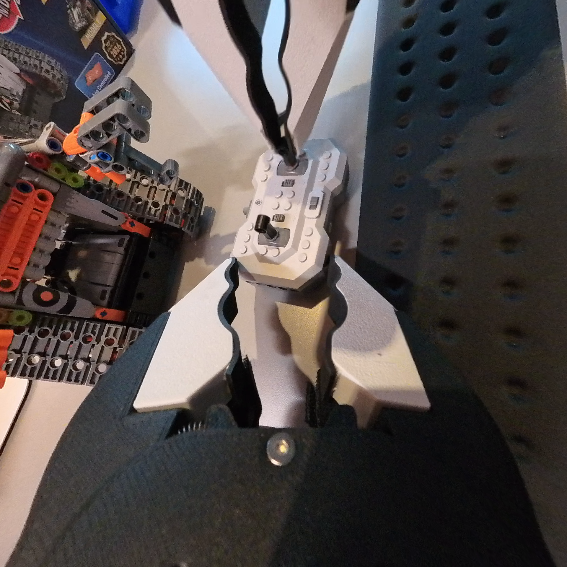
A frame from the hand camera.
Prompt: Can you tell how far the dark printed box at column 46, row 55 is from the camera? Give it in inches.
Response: The camera is 10.8 in from the dark printed box at column 46, row 55.

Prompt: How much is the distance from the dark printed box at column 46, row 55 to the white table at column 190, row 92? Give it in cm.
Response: That's roughly 17.4 cm.

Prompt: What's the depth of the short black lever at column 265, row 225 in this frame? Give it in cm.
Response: Depth: 12.9 cm.

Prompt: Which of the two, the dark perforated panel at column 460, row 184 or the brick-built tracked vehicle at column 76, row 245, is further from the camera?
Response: The farther one is the brick-built tracked vehicle.

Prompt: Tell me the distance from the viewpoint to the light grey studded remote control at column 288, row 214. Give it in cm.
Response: Roughly 14.6 cm.

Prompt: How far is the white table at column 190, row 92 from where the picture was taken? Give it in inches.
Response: It's 10.6 in away.

